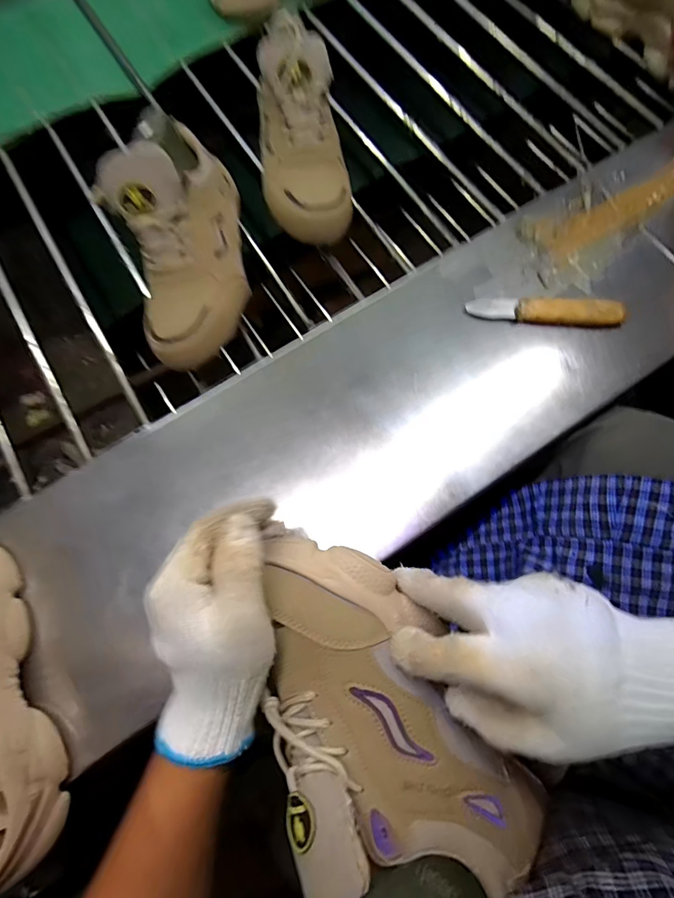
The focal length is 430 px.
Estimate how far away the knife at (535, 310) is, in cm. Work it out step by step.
Opposite edges: (464, 309), (625, 313)
Real size parallel to the image plane ~ 17.1 cm
Size in pixels = sqrt((625 - 464)**2 + (313 - 309)**2) = 161 px
Distance = focal length * real size / size in pixels = 430 * 17.1 / 161 = 45.7 cm
